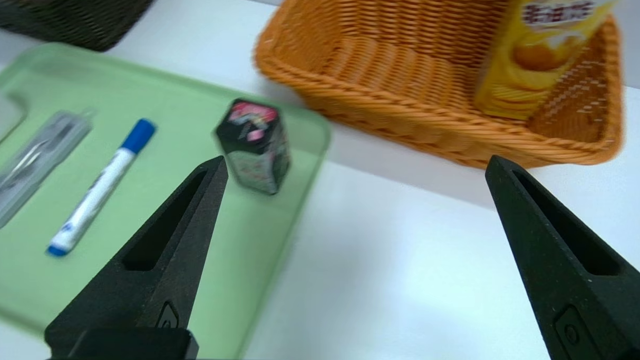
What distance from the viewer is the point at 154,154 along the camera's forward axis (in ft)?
1.12

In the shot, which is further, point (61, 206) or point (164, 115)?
point (164, 115)

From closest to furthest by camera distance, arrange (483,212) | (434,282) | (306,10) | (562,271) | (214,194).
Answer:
1. (562,271)
2. (214,194)
3. (434,282)
4. (483,212)
5. (306,10)

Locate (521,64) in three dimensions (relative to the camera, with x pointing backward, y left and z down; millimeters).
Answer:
(-283, -169, -98)

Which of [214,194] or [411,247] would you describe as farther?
[411,247]

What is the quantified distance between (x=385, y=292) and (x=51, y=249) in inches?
10.82

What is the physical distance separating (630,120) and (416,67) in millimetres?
235

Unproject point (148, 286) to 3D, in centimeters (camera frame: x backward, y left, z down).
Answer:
(-6.9, 3.5, 2.2)

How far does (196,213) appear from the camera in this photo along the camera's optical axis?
9.3 centimetres

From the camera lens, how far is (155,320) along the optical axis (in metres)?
0.07

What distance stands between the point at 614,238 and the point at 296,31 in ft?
1.14

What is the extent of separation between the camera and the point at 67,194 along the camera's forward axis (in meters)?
0.32

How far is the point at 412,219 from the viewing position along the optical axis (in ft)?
1.00

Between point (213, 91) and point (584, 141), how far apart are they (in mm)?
350

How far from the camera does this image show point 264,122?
0.844ft

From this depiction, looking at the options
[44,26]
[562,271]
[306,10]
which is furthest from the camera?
[44,26]

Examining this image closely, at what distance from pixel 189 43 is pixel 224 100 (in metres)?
0.11

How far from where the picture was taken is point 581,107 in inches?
11.13

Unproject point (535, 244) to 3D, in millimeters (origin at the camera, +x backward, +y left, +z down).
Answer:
(-87, -56, 17)

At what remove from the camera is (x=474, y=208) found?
1.017ft

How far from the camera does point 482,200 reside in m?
0.31

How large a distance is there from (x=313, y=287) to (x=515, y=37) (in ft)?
0.84
